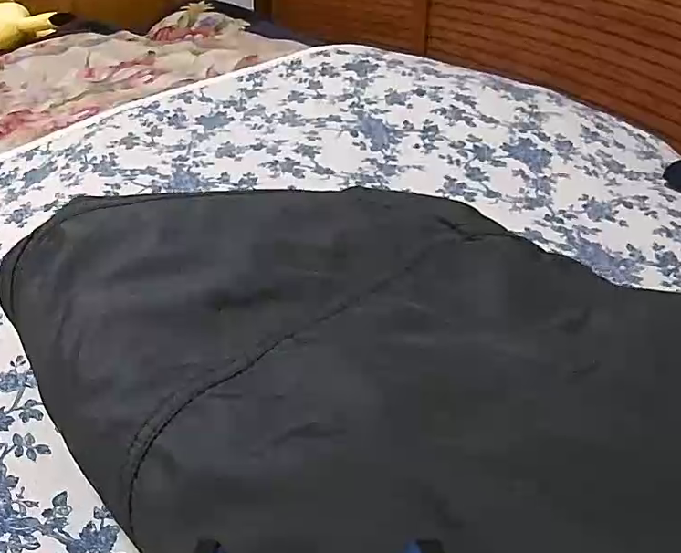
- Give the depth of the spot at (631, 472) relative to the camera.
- 16.3 centimetres
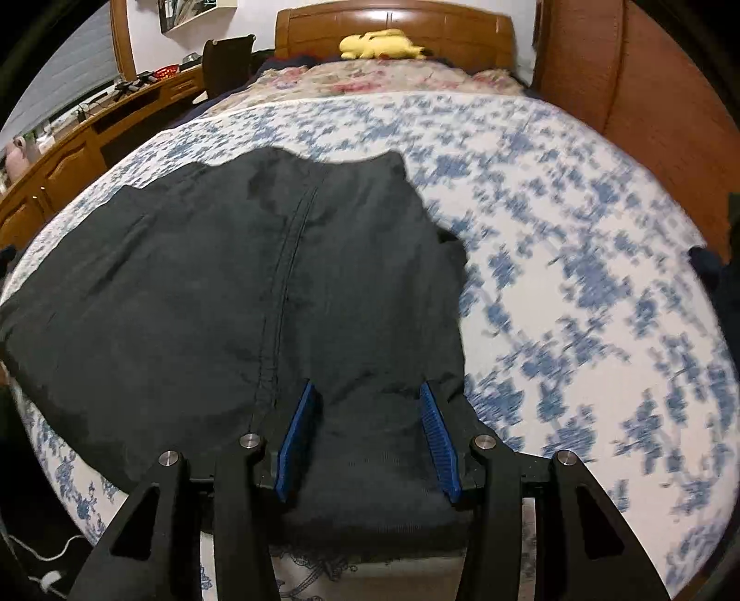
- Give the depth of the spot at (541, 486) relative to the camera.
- 6.3 centimetres
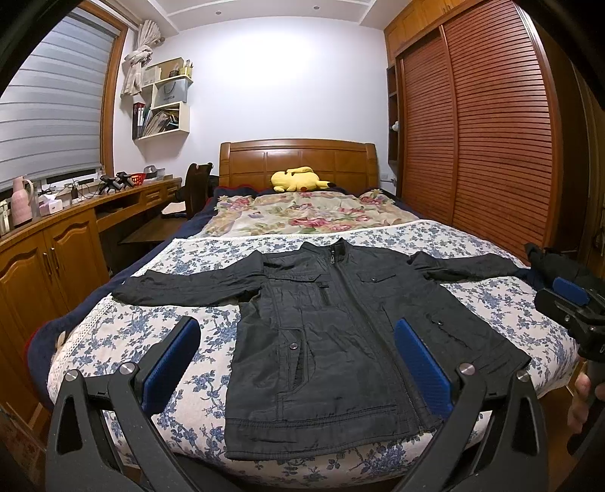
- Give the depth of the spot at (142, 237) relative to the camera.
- 120.2 centimetres
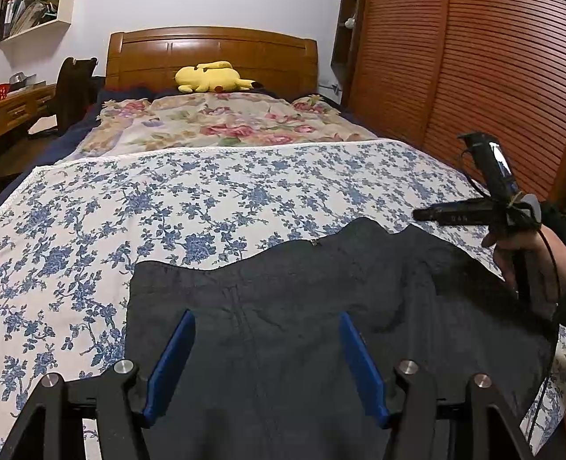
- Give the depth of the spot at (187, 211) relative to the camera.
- 43.4 centimetres
